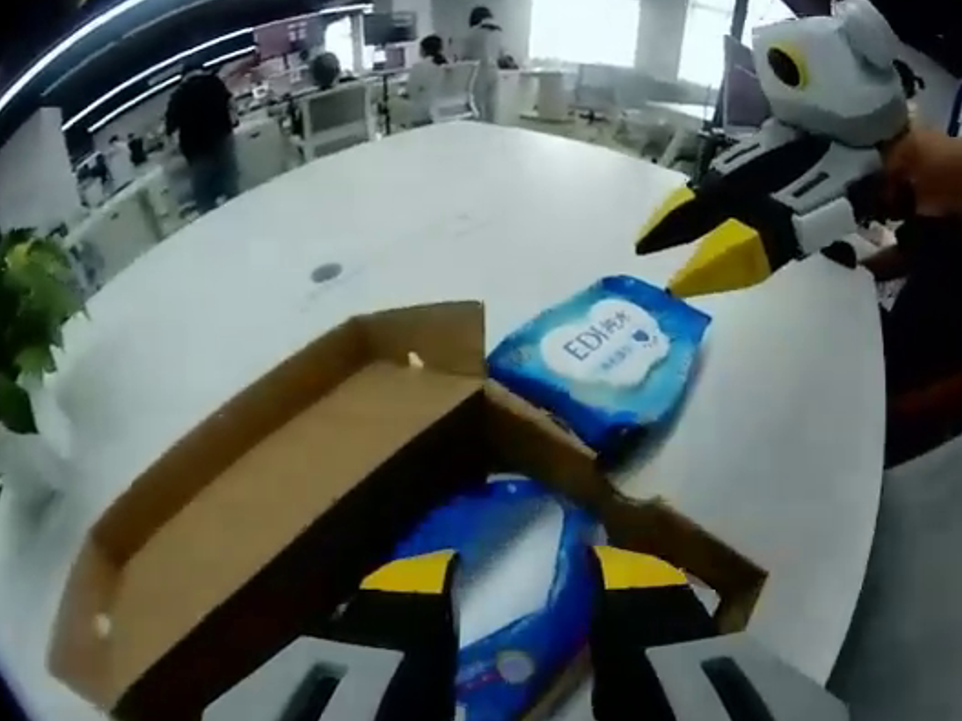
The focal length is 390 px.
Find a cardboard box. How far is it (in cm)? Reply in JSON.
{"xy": [232, 548], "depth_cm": 12.6}
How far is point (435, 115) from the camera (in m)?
2.348
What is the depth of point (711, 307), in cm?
36.9
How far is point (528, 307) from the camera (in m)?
0.354
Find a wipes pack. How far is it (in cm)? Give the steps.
Pixel: (603, 358)
Endpoints: (548, 310), (677, 400)
Size in pixels = sqrt((677 - 548)**2 + (400 - 310)**2) = 157 px
Actual size ~ 11.5 cm
Depth = focal length * actual size / size in pixels = 390 * 11.5 / 157 = 28.6 cm
